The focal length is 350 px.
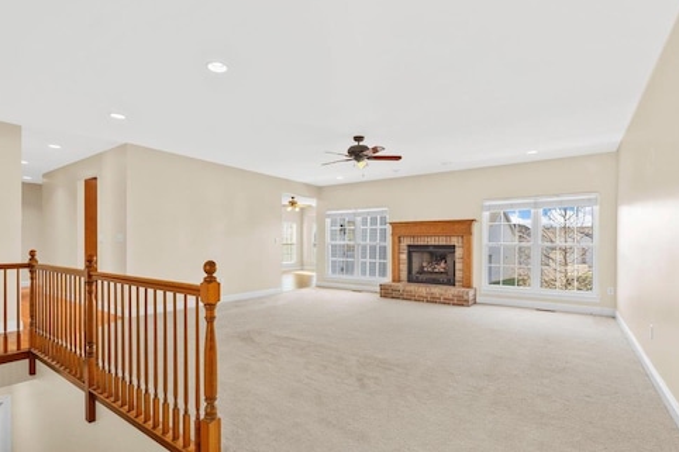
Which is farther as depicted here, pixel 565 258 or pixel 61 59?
pixel 565 258

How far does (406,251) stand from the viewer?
310 inches

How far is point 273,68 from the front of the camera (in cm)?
303

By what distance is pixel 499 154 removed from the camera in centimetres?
612

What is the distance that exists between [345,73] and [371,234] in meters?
5.79

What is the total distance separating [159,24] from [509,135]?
4.48 meters

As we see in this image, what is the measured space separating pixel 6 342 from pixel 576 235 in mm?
8141

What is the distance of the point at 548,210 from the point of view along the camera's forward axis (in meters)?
6.66

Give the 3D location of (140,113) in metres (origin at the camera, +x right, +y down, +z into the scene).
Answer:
(-2.34, -1.31, 3.99)

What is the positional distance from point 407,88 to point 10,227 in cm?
501

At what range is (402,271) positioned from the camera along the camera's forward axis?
785 centimetres

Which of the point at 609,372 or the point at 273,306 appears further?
the point at 273,306

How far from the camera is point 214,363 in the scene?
1856 mm

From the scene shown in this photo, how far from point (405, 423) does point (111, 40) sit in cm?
346

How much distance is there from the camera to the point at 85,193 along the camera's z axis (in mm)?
6242

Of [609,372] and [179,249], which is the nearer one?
[609,372]

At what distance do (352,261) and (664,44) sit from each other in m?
6.78

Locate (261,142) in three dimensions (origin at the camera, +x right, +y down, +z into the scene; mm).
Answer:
(-1198, -1236, 5262)

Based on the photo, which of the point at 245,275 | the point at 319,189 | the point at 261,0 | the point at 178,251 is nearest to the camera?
the point at 261,0

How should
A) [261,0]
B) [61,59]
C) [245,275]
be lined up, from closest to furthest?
[261,0] → [61,59] → [245,275]

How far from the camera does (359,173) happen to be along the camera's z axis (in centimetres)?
782

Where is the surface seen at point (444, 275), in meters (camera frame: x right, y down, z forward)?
(2.16, 1.06, 7.43)

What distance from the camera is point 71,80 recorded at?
316 centimetres
